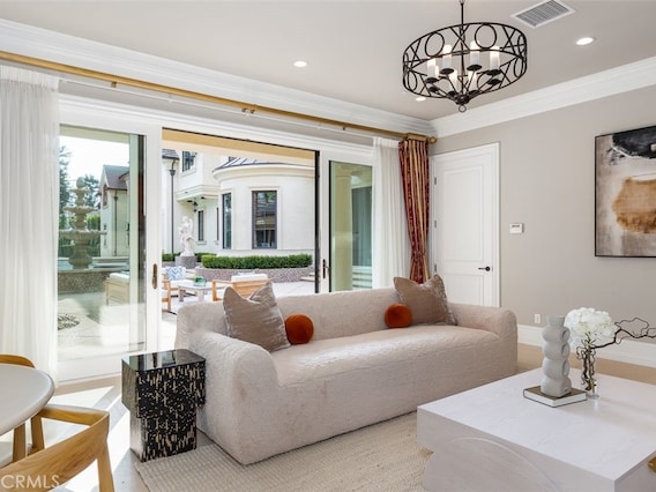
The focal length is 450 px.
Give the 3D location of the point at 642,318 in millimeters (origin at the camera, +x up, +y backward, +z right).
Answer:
(-672, -4103, 2932)

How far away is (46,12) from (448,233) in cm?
471

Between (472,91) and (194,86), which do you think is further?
(194,86)

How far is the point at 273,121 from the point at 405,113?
1.82m

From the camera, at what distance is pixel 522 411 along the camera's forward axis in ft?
7.03

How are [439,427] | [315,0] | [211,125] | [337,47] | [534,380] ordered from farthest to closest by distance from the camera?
[211,125]
[337,47]
[315,0]
[534,380]
[439,427]

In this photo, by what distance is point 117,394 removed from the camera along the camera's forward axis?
3498mm

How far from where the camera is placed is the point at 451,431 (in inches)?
82.4

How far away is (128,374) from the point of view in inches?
96.5

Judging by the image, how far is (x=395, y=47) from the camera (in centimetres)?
380

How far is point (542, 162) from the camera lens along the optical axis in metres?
4.88

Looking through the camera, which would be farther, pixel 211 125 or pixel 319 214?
pixel 319 214

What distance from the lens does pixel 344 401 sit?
2.67 metres

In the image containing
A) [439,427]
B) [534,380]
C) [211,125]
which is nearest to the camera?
[439,427]

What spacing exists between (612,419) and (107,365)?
3.81 m

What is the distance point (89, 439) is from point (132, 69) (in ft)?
12.1

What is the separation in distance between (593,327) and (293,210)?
10970 mm

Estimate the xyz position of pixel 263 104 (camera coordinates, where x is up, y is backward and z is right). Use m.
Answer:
(1.49, -4.77, -0.67)

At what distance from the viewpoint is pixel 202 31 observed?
3539mm

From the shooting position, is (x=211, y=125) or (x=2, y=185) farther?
(x=211, y=125)

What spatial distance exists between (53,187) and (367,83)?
3.02 m

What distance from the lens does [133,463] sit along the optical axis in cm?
239

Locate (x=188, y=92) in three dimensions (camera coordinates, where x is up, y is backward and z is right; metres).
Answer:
(1.41, -4.20, -1.28)
